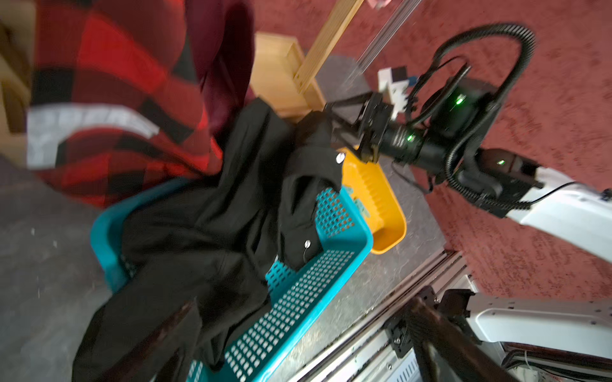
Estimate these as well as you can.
Give me the depth of the plaid shirt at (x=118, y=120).

17.8 centimetres

Operator question: is the plaid shirt on the right of the gripper? Return a boolean.

false

